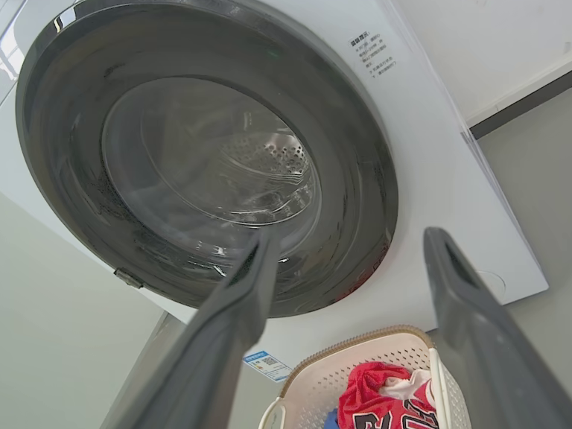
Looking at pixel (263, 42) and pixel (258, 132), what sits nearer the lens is pixel (263, 42).
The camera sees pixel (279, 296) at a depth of 23.3 in.
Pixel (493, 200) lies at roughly 18.0 in from the camera.
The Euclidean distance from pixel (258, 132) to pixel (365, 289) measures 12.0 in.
